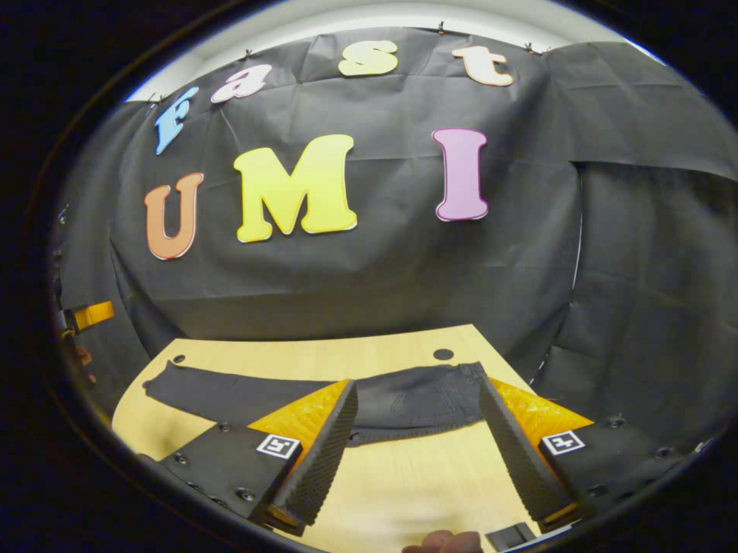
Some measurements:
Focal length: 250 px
<question>Is the surface at [330, 230] nearer than 40 cm to the camera or not?</question>
<answer>No</answer>
<question>Is the surface at [340, 213] nearer than 29 cm to the camera or not?</question>
<answer>No</answer>
<question>Is the surface at [319, 275] nearer than 29 cm to the camera or not?</question>
<answer>No</answer>
<question>Is the surface at [490, 263] nearer than 33 cm to the camera or not?</question>
<answer>No</answer>
<question>Is the surface at [416, 125] nearer than 24 cm to the camera or not?</question>
<answer>No</answer>
<question>Is the surface at [466, 321] nearer than 30 cm to the camera or not?</question>
<answer>No</answer>
